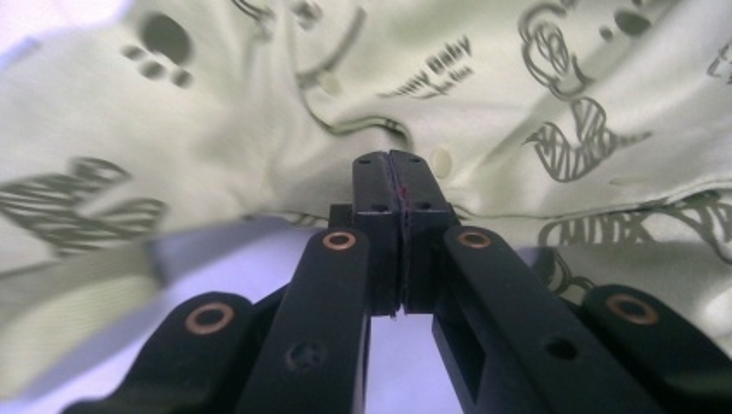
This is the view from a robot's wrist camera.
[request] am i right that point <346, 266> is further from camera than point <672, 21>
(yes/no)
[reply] No
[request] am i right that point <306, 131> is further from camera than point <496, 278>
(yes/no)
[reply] Yes
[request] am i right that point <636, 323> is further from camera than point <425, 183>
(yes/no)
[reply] No
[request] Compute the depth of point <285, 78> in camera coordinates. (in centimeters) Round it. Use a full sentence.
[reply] Point <285, 78> sits 14 centimeters from the camera.
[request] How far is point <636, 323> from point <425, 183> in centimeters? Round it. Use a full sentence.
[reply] distance from point <636, 323> to point <425, 183> is roughly 6 centimeters
